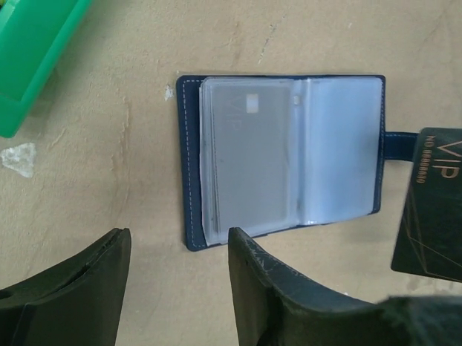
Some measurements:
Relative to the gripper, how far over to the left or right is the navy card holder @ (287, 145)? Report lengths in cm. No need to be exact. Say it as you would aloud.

Right by seven centimetres.

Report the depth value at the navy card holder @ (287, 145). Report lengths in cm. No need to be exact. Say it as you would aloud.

Twenty centimetres.

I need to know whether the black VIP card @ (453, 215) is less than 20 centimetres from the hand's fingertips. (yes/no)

Yes.

